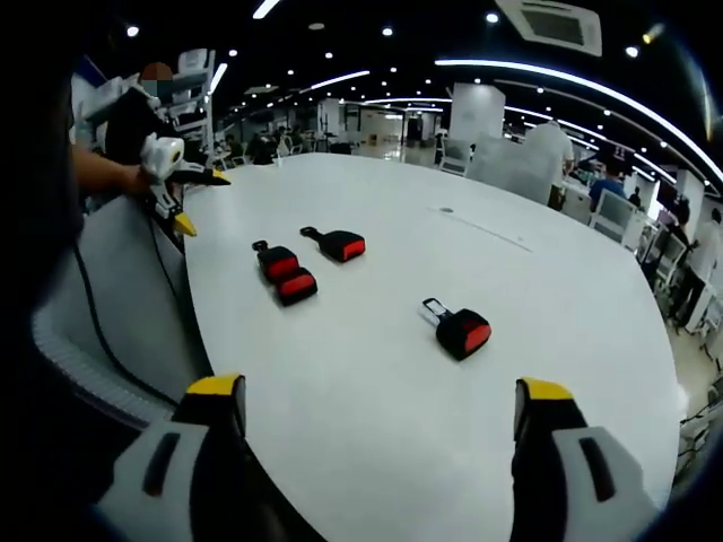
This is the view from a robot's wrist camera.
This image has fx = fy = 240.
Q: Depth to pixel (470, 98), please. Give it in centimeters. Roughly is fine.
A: Roughly 364 cm.
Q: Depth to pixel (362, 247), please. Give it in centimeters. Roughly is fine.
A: Roughly 38 cm.
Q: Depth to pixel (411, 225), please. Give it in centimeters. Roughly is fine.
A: Roughly 50 cm.
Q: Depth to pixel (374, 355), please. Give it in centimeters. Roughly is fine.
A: Roughly 23 cm.
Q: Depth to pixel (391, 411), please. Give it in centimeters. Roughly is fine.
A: Roughly 18 cm.
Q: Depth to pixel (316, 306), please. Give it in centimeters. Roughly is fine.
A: Roughly 29 cm.
